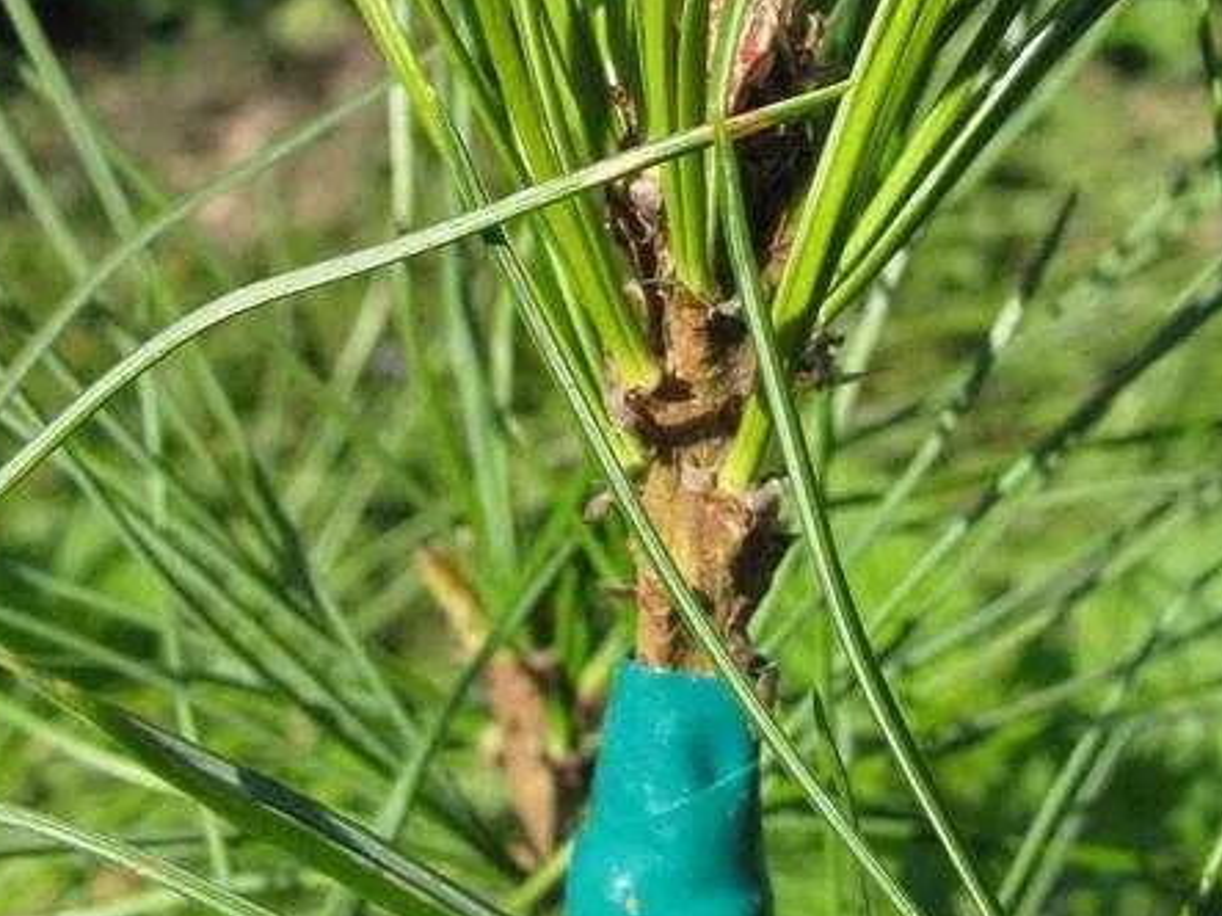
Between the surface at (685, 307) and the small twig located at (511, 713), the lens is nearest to the surface at (685, 307).
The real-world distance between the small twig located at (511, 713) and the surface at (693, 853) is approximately 6.9 cm.
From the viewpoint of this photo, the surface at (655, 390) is 30.2 cm away.
